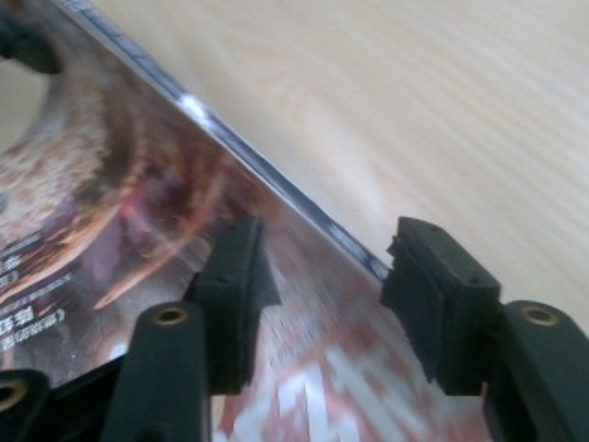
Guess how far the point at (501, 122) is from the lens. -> 21.7 centimetres.
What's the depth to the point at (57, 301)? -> 18.5 centimetres.
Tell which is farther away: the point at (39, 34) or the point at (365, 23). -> The point at (365, 23).
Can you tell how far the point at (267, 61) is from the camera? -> 26.6 centimetres.
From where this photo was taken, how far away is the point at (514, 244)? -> 18.1 centimetres.
